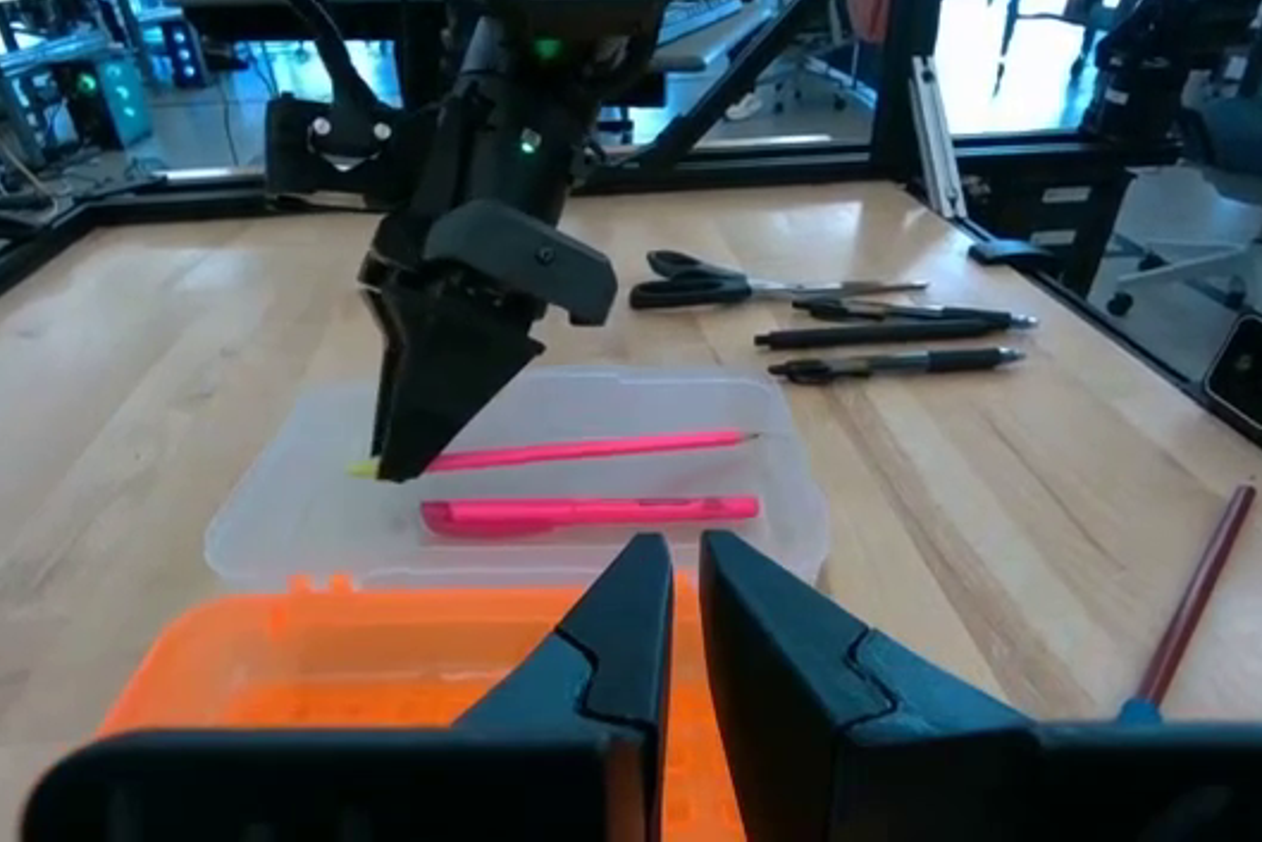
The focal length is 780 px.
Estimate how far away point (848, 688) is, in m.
0.064
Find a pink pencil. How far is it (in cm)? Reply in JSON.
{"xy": [657, 444], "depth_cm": 35.5}
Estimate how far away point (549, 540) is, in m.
0.311
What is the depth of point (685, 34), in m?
1.038
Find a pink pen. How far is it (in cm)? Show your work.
Pixel: (492, 518)
Edge pixels: (423, 518), (757, 514)
Size in pixels = sqrt((757 - 423)**2 + (518 - 514)**2) = 334 px
Real size ~ 13.5 cm
Depth = focal length * real size / size in pixels = 780 * 13.5 / 334 = 31.5 cm
